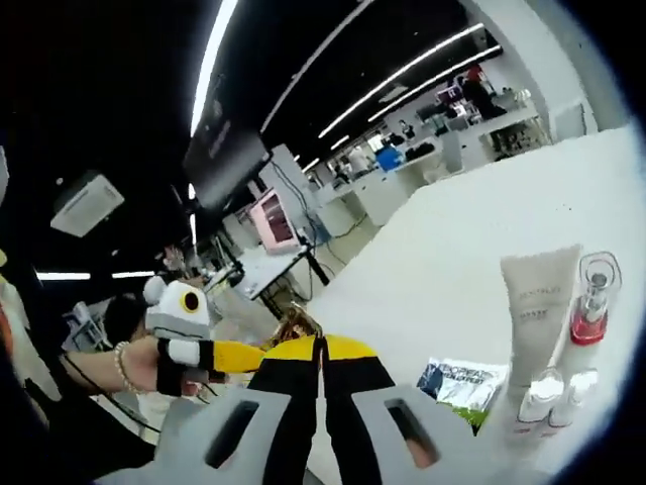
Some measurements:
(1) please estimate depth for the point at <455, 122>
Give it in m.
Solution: Roughly 2.705 meters.
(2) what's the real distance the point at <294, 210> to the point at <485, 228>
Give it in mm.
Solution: I get 4110 millimeters.
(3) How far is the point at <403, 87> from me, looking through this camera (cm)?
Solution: The camera is 388.7 centimeters from the point at <403, 87>.
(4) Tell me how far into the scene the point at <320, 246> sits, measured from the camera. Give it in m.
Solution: The camera is 4.135 meters from the point at <320, 246>.
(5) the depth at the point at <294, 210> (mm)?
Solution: Around 4366 millimeters.
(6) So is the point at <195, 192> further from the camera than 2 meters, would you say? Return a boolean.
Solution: false
